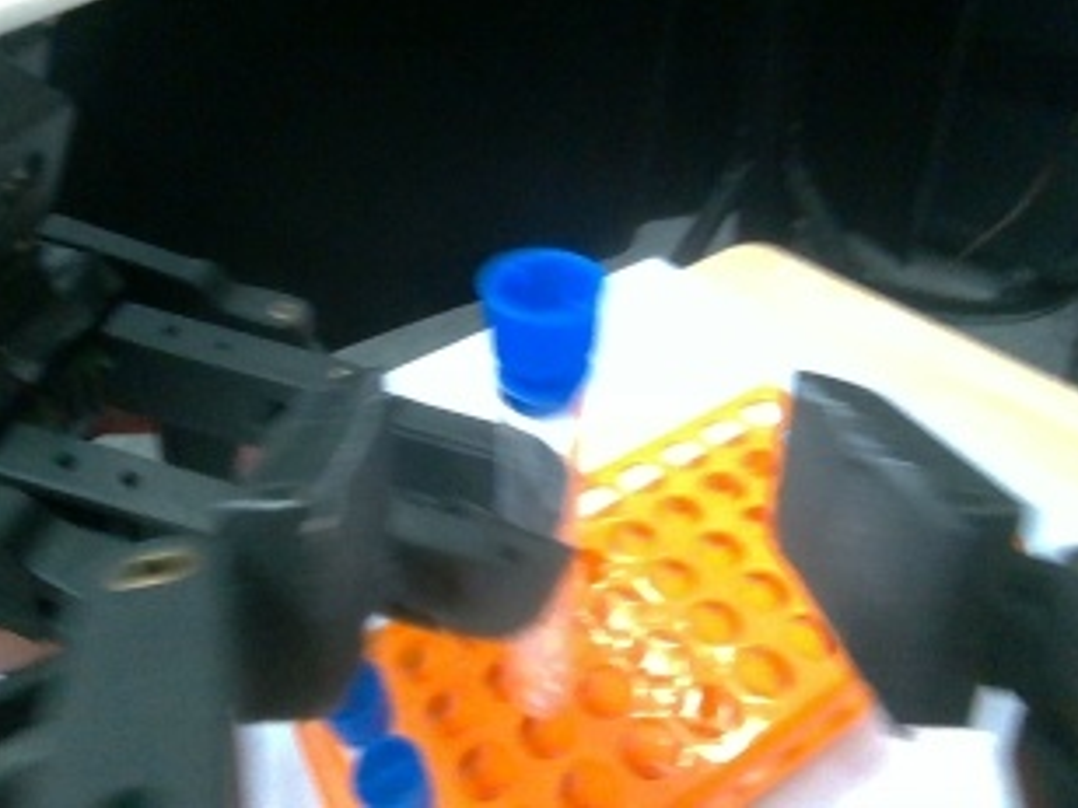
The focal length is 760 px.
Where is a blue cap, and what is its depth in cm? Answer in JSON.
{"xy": [540, 285], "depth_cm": 10.5}
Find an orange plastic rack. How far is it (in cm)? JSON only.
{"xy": [719, 690], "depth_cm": 23.6}
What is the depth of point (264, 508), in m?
0.07
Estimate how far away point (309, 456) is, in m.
0.08
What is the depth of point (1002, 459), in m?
0.38
